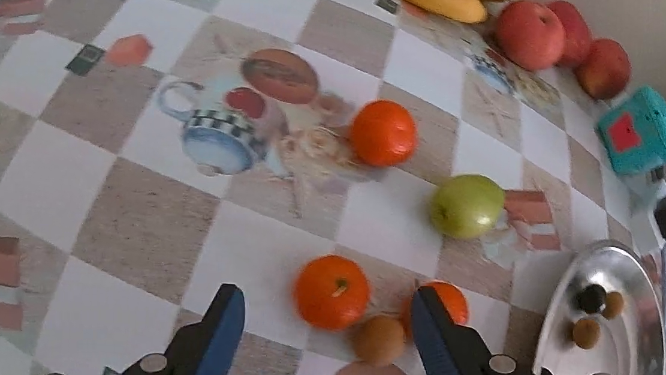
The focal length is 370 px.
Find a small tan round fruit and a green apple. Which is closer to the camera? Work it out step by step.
Small tan round fruit: at (379, 338), depth ≈ 17.3 cm
Green apple: at (467, 206), depth ≈ 20.0 cm
Comparison: 17.3 < 20.0
Closer to the camera: small tan round fruit
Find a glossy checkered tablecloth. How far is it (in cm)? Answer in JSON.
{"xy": [126, 205], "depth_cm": 17.8}
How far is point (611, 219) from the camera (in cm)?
29.6
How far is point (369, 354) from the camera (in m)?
0.172
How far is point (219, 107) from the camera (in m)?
0.213
